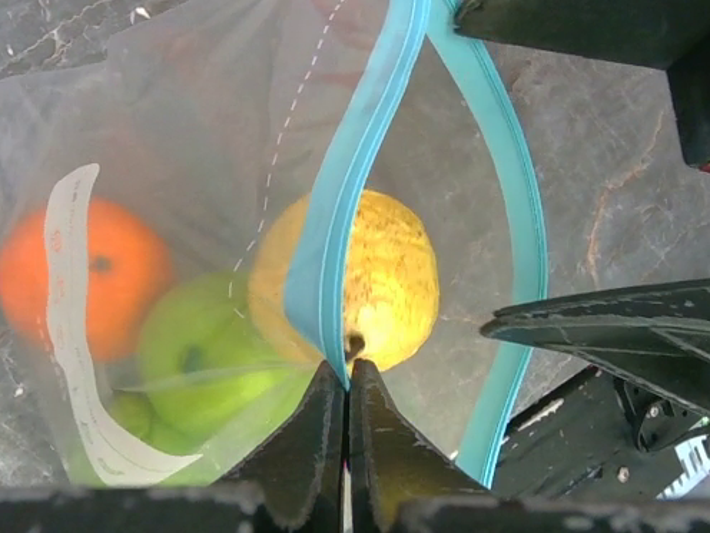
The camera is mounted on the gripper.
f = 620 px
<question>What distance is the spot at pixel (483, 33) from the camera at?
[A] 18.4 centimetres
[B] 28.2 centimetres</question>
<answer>A</answer>
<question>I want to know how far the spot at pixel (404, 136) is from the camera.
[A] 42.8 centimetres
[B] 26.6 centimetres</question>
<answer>A</answer>
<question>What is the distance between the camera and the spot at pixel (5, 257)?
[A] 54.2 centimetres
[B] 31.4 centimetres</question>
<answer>B</answer>
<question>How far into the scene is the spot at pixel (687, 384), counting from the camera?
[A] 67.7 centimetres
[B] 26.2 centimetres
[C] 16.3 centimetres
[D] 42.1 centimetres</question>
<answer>C</answer>
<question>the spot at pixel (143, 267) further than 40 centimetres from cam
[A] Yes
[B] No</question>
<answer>B</answer>
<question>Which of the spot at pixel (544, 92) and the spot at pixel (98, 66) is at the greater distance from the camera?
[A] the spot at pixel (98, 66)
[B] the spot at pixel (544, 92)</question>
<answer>B</answer>
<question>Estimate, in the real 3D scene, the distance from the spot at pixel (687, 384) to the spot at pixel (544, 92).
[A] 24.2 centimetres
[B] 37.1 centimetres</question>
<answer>B</answer>
